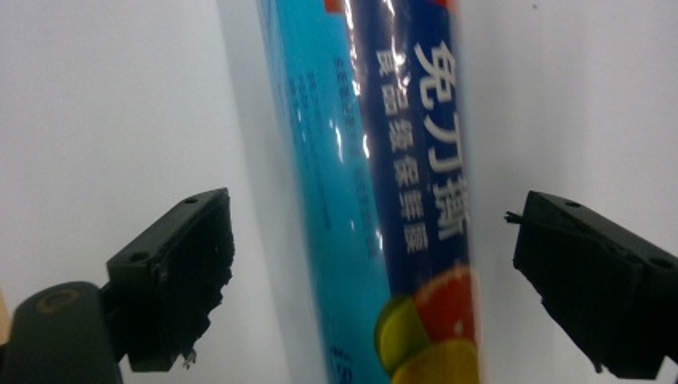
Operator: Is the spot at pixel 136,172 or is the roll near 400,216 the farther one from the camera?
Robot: the spot at pixel 136,172
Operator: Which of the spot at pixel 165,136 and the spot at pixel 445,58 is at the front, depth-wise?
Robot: the spot at pixel 445,58
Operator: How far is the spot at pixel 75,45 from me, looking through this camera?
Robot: 127 millimetres
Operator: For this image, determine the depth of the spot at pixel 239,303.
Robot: 153 millimetres
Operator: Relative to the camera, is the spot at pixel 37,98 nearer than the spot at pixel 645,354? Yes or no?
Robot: no
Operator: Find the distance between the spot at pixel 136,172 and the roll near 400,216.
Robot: 109 millimetres
